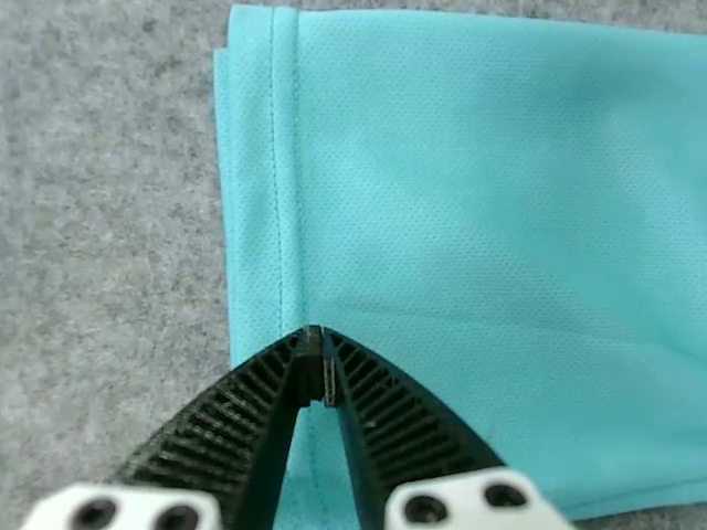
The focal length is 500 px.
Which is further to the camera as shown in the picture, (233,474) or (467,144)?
(467,144)

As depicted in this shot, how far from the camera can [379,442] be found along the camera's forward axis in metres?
0.087

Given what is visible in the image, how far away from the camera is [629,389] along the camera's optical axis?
0.476 ft

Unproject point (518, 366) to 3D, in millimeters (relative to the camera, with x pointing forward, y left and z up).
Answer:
(144, -51, -31)

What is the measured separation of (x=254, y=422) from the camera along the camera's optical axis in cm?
9.3

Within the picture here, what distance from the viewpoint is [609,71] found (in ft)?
0.506

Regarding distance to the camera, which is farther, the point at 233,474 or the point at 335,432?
the point at 335,432

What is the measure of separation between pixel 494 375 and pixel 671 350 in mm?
53

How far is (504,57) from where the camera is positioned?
153 millimetres

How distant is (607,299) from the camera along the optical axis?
14.7 cm

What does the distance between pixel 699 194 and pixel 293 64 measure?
0.418 feet

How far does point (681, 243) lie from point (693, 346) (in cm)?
3.0

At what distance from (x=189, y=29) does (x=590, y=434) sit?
170 mm

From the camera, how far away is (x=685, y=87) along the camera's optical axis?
6.06 inches

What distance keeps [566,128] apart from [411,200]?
52 millimetres

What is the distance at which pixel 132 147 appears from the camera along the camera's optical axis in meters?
0.153

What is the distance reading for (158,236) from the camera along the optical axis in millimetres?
151

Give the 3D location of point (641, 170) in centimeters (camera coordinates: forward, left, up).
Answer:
(15.4, -9.2, 2.7)

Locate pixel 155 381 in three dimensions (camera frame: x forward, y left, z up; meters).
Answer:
(0.148, 0.054, -0.036)

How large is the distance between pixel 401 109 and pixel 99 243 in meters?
0.099
